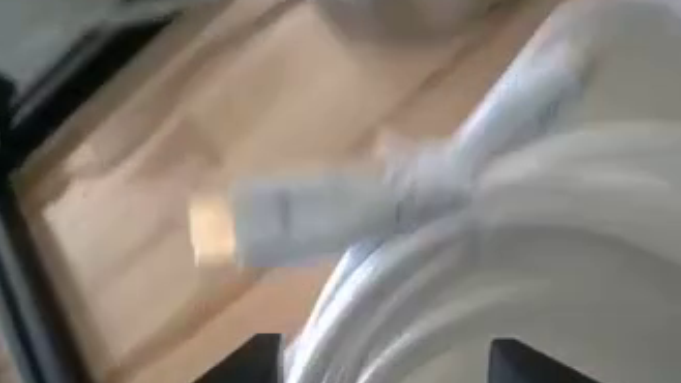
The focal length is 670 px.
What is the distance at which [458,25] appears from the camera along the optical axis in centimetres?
27.9

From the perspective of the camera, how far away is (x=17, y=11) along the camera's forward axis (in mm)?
2009

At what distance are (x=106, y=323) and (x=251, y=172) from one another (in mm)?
93

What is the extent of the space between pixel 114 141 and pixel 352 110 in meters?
0.13

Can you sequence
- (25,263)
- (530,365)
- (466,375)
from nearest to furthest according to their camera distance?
(530,365), (466,375), (25,263)

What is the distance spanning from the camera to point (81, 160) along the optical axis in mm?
338

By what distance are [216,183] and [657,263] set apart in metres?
0.18

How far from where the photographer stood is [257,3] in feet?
1.09

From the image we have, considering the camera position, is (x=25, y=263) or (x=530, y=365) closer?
(x=530, y=365)

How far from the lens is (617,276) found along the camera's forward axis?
205mm

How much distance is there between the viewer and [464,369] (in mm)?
216

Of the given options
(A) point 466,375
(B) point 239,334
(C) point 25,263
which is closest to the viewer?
(A) point 466,375

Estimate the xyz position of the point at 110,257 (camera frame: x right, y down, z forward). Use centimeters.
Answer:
(-10.6, 3.1, 30.4)

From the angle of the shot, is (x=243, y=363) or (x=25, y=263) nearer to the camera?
(x=243, y=363)

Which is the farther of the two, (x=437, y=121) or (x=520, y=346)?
(x=437, y=121)

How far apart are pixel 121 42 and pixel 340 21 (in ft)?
0.39

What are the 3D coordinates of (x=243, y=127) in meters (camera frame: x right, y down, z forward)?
(-0.044, -0.028, 0.304)

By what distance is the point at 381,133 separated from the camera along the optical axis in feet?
0.90

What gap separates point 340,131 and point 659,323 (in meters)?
0.14

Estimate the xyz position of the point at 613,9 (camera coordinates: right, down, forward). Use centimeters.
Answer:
(10.0, -6.7, 25.5)

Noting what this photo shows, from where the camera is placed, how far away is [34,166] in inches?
13.85

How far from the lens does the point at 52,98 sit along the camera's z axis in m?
0.35

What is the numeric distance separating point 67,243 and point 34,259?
1.7 centimetres
